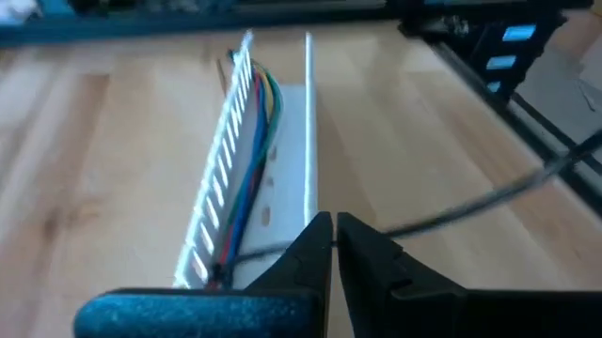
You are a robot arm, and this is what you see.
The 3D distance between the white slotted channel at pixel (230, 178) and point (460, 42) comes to 15 inches.
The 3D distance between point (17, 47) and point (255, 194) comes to 12 inches.
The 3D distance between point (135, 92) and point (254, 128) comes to 5 inches.
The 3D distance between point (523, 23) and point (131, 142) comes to 20 inches.
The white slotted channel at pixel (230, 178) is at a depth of 8 inches.
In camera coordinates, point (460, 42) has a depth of 16 inches.
